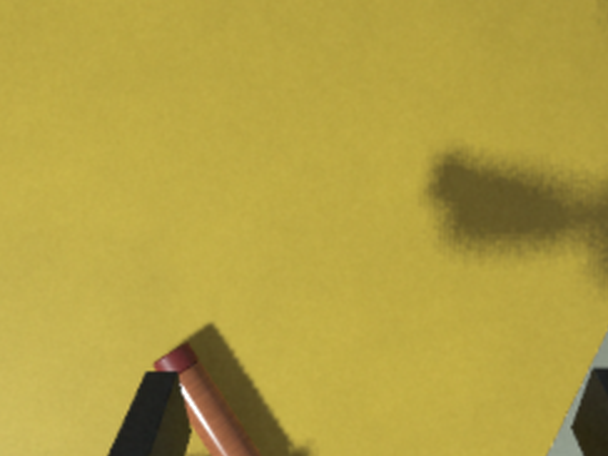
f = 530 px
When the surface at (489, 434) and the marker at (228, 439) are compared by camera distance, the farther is the surface at (489, 434).
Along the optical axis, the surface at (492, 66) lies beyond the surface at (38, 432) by 7 cm.
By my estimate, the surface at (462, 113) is 29 cm from the camera.
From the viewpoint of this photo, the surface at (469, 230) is 28 cm away.
